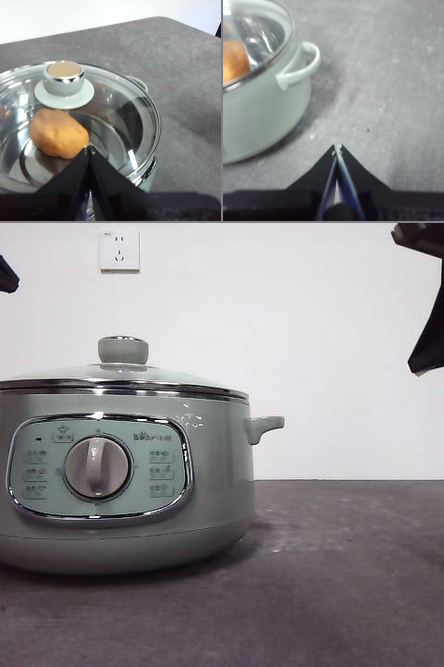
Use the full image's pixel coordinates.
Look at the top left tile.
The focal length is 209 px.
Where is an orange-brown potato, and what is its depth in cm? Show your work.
Position in the image: (59, 133)
Opposite edges: (42, 151), (72, 117)
Apparent size = √((72 − 42)² + (151 − 117)²) = 45 px
True size ≈ 6.4 cm
Depth = focal length × true size ÷ apparent size = 209 × 6.4 ÷ 45 = 29.7 cm
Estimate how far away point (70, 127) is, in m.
0.297
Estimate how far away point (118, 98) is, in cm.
33.0
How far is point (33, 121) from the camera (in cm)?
30.6
